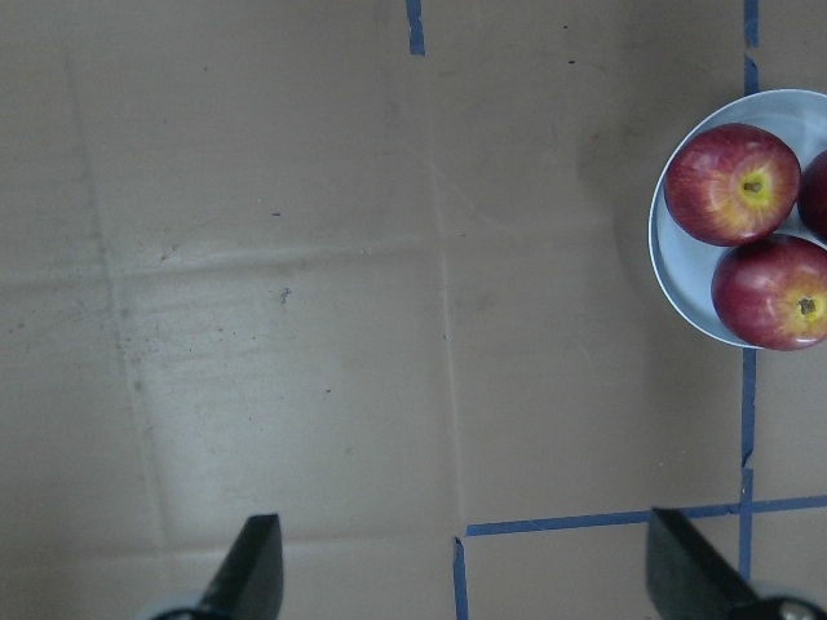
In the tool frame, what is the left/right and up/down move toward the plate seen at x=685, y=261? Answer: right 7.3 inches, up 2.4 inches
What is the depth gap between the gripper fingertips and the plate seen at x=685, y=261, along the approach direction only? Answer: 11.6 inches
